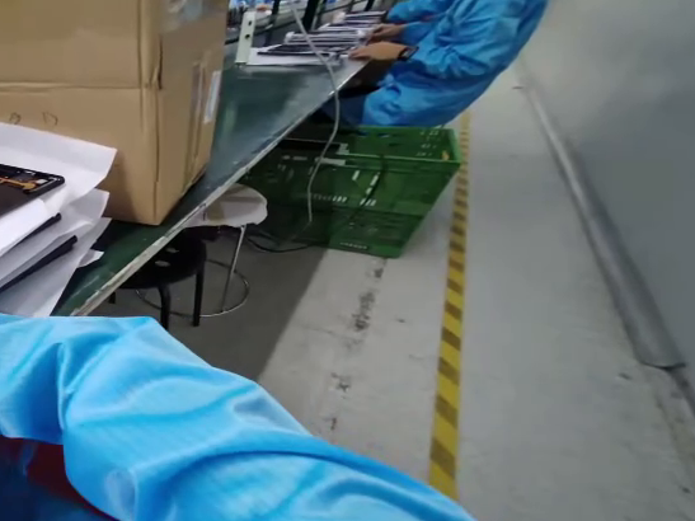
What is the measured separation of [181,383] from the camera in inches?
7.92

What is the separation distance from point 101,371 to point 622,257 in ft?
7.238

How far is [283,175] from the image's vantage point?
154.9 centimetres

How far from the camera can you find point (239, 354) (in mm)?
1200

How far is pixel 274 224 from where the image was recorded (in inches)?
65.96

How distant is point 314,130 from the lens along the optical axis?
1777 mm

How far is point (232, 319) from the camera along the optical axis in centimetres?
129.1

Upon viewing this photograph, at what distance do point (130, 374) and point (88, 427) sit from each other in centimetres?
4.0

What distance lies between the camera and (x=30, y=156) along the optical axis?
33.2cm

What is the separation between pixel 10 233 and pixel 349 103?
1.850 meters

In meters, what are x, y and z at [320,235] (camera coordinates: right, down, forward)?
(-0.071, -0.123, 1.728)

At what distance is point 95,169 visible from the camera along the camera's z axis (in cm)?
34.9

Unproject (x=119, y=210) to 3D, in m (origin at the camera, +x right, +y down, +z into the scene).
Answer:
(-0.222, -0.079, 0.425)

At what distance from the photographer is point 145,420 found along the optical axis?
0.531ft

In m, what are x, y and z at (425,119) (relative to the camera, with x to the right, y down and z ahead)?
(0.251, -0.685, 1.938)
